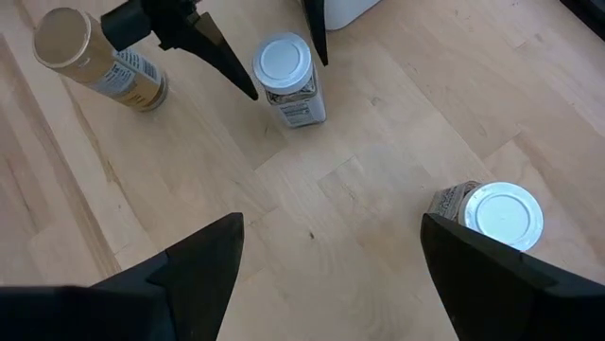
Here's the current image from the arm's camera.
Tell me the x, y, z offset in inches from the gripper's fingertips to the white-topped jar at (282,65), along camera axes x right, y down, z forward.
(-1.0, -3.8, 4.5)

